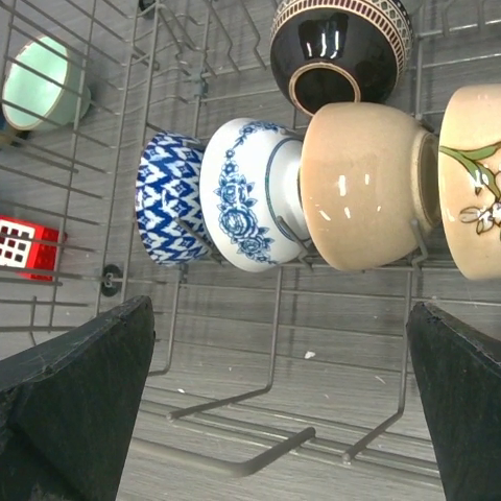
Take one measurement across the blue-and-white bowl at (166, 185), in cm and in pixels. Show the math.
Actual span ~ 10.6 cm
Opposite edges: (166, 132), (174, 264)
Span in the image = sqrt((174 - 166)**2 + (264 - 132)**2) = 132 px
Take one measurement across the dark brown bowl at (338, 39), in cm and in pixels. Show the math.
Actual span ~ 9.9 cm
Opposite edges: (270, 57), (407, 57)
Span in the image = 407 - 270 = 137 px
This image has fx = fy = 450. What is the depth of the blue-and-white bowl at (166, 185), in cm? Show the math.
Distance = focal length * actual span / span in the image = 450 * 10.6 / 132 = 36.1 cm
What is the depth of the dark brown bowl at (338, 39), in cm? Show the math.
Distance = focal length * actual span / span in the image = 450 * 9.9 / 137 = 32.5 cm
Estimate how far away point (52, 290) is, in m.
0.51
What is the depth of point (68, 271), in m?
0.55
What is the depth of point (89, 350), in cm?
10.0
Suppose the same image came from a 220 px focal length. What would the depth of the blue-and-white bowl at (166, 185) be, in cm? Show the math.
Distance = focal length * actual span / span in the image = 220 * 10.6 / 132 = 17.7 cm
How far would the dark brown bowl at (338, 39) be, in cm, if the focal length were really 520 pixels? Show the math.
Distance = focal length * actual span / span in the image = 520 * 9.9 / 137 = 37.6 cm
